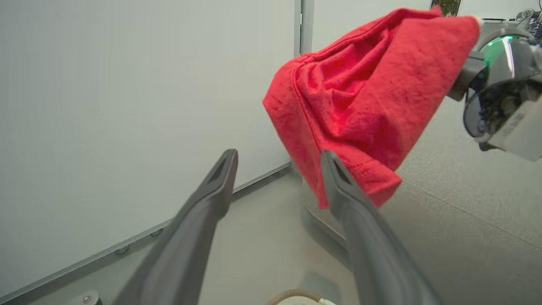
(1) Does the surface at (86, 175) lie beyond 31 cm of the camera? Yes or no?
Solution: yes
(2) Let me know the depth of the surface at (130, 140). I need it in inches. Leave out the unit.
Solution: 19.5
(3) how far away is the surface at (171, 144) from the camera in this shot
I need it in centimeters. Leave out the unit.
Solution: 56.1
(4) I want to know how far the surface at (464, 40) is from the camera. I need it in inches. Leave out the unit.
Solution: 4.3
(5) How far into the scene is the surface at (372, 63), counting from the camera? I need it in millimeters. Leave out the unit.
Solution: 134
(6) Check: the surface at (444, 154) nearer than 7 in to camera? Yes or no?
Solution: no
